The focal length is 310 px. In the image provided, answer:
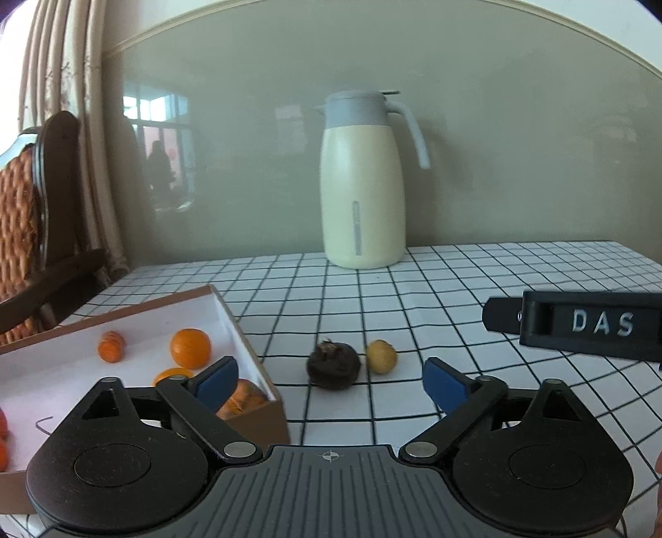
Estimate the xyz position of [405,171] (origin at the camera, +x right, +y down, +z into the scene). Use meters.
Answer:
(0.140, -0.211, 0.534)

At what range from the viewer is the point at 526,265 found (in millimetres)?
432

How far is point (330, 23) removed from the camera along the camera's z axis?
432 millimetres

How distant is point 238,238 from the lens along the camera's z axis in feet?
1.97

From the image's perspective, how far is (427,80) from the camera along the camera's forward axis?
46.6 cm

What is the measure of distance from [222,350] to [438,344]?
0.21 meters

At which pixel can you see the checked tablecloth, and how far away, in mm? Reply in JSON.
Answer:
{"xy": [455, 290], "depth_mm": 377}

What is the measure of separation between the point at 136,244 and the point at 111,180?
0.17 meters

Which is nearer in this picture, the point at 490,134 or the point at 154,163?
the point at 490,134

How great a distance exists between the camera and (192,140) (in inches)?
20.81

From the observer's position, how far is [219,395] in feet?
0.36

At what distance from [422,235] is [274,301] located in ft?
1.09

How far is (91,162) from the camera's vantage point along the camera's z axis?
1.623 ft

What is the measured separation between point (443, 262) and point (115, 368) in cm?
47.5

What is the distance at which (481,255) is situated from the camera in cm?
49.0

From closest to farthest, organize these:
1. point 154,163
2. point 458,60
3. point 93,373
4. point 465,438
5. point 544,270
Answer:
1. point 465,438
2. point 93,373
3. point 544,270
4. point 458,60
5. point 154,163

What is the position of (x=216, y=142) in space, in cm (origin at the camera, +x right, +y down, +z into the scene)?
(-22.4, -28.2, 53.0)

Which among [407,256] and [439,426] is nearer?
[439,426]
